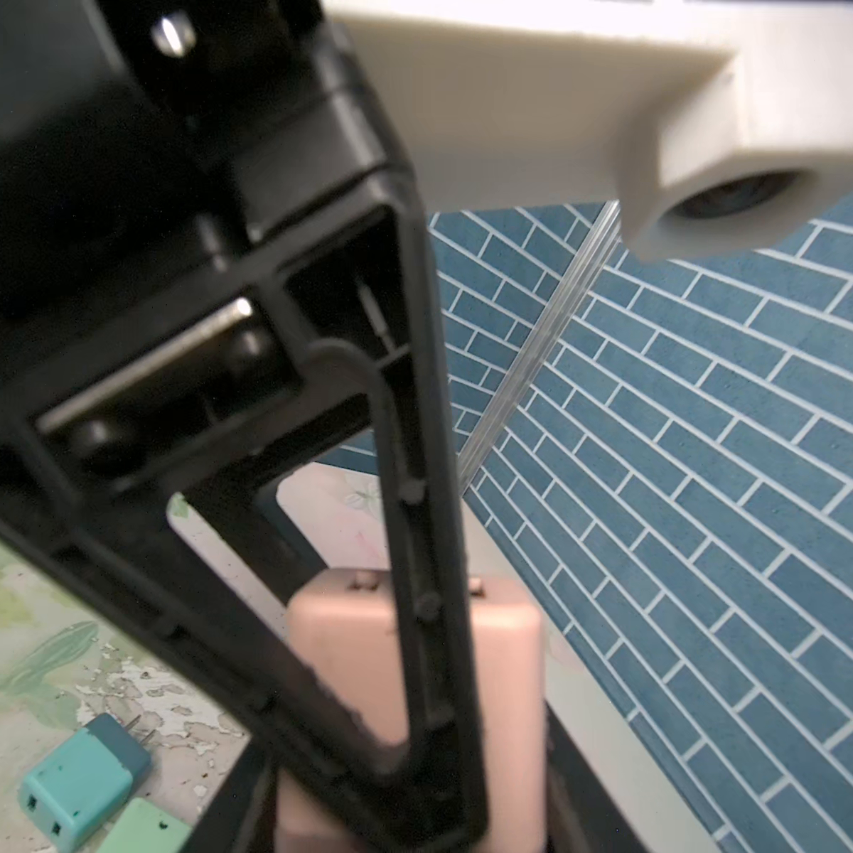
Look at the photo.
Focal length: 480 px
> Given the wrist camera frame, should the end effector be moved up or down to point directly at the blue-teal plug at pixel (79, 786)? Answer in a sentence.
To be aimed dead at the blue-teal plug at pixel (79, 786), I should move in my camera view down.
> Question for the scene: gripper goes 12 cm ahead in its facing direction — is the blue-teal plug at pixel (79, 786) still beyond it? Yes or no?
No
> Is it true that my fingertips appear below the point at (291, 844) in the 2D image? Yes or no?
No.
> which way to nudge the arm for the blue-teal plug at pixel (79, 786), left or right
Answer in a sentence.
To line up with the blue-teal plug at pixel (79, 786), the gripper must shift left.
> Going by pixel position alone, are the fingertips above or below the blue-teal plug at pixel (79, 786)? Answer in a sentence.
The fingertips appear above the blue-teal plug at pixel (79, 786) in the photo.
